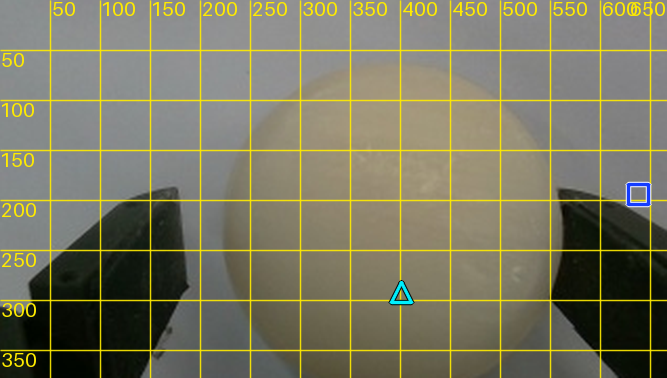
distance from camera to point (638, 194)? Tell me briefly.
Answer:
Roughly 11.2 centimeters.
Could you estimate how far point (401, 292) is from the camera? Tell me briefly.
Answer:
It's about 8.4 centimeters away.
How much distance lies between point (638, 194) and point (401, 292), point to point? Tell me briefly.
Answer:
Just about 7.0 centimeters.
